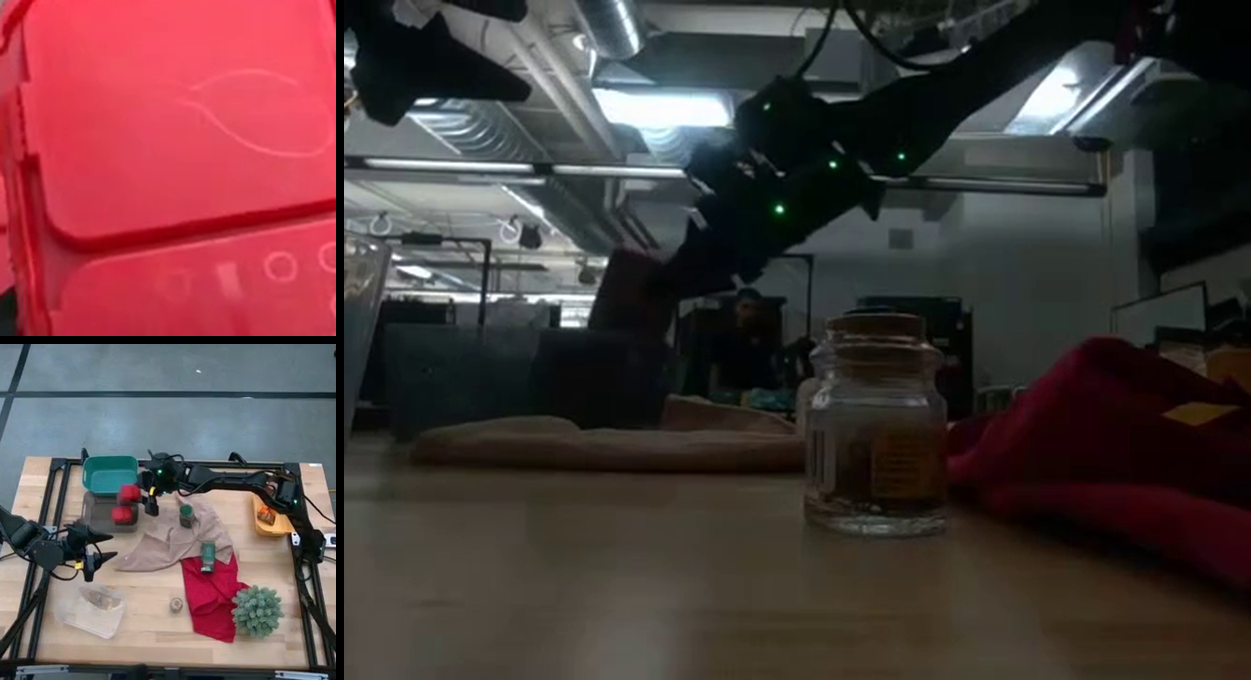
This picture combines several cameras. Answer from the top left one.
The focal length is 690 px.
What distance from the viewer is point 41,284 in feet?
0.257

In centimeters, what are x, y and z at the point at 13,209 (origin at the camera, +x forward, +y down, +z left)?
(8.2, 0.5, 1.8)

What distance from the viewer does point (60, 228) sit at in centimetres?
7.8

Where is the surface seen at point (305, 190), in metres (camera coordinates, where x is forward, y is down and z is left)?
(0.080, 0.003, -0.016)

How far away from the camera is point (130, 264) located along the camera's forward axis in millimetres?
77

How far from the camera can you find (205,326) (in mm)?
76

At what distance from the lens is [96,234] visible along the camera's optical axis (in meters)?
0.078

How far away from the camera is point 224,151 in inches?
3.21

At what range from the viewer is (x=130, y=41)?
87mm

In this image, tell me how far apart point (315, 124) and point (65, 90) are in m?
0.030

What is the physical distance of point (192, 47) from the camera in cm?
8.7

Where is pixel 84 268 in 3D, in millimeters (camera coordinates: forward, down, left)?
(77, 11, 9)

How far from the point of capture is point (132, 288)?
7.7 cm
